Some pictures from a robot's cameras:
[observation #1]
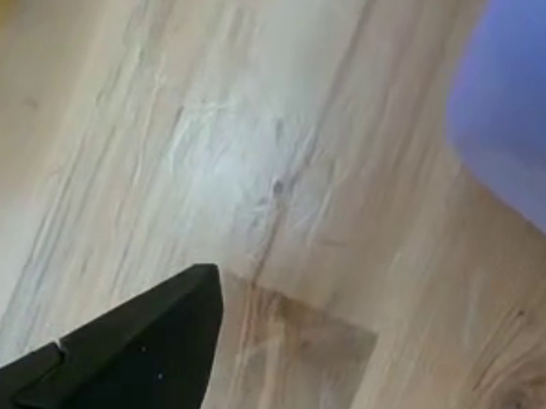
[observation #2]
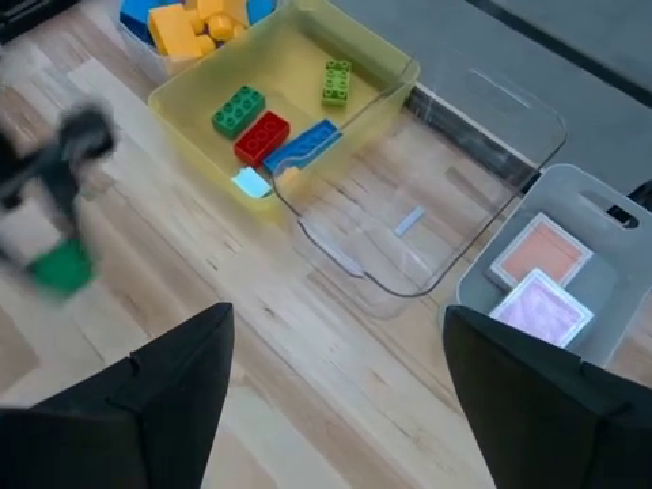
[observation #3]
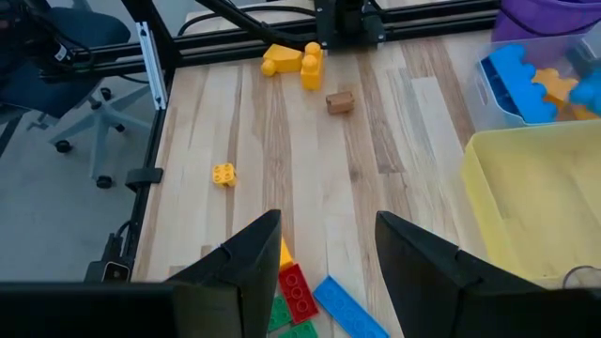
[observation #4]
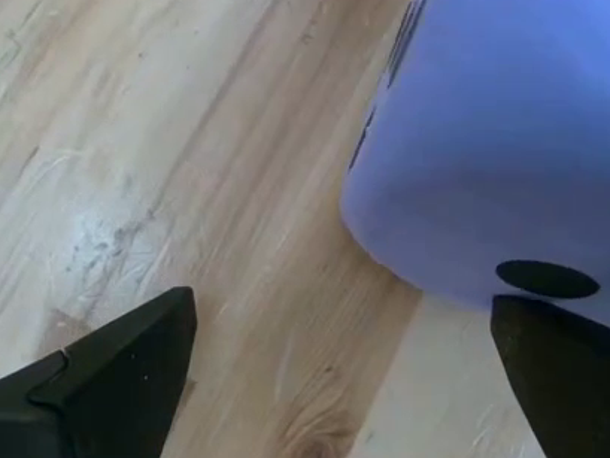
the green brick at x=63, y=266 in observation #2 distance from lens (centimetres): 29.7
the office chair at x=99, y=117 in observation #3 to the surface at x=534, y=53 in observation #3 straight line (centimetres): 171.8
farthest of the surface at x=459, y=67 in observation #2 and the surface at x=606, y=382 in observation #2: surface at x=459, y=67 in observation #2
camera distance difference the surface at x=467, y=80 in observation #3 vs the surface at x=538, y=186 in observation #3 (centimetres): 10.9
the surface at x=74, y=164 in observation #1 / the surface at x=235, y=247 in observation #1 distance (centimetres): 4.6
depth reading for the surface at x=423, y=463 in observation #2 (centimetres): 39.2
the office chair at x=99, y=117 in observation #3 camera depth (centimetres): 150.5
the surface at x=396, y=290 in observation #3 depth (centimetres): 8.7
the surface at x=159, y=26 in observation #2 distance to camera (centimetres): 47.2
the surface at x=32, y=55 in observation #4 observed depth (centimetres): 13.3
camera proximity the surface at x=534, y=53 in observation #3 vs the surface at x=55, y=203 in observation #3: surface at x=534, y=53 in observation #3
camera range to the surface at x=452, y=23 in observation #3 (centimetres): 58.6
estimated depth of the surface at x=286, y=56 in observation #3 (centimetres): 57.0
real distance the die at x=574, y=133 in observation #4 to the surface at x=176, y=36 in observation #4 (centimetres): 11.9
